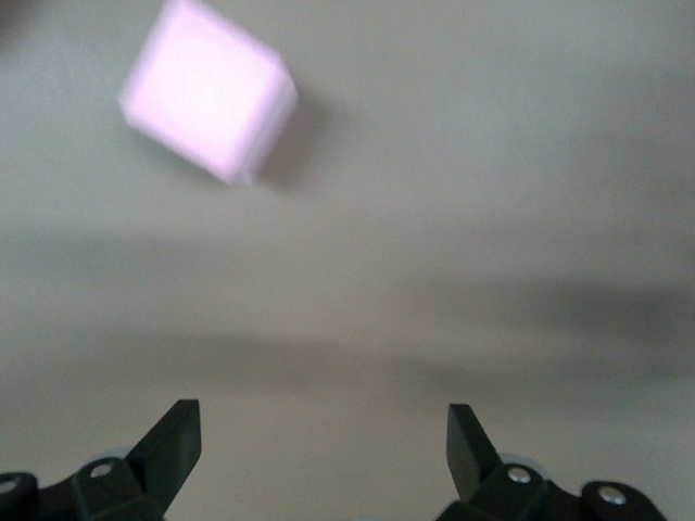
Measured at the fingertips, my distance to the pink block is 0.16 m.
